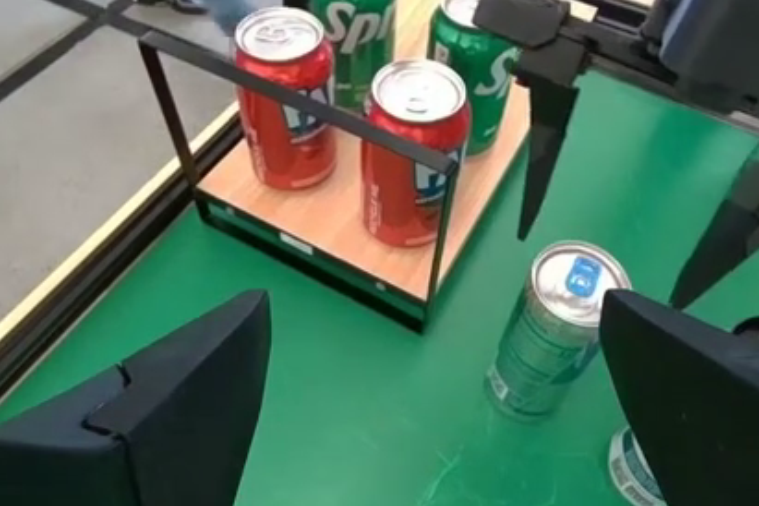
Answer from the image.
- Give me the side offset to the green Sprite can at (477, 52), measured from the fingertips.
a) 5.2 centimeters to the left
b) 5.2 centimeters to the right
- b)
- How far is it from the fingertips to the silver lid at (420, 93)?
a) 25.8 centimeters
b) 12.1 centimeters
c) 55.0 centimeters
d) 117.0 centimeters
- a)
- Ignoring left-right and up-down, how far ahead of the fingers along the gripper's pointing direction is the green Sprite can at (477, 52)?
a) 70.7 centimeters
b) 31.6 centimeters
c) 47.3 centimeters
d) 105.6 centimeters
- b)
